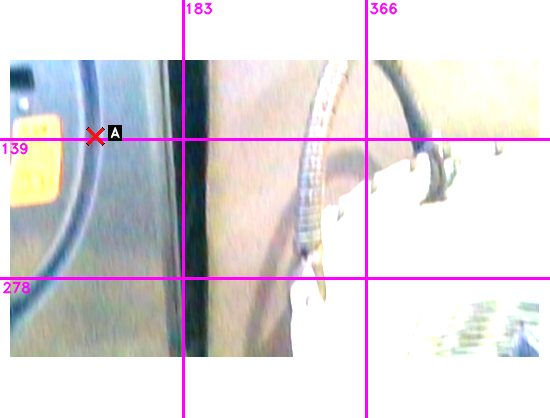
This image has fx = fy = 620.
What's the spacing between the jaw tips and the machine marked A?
roughly 0.315 m

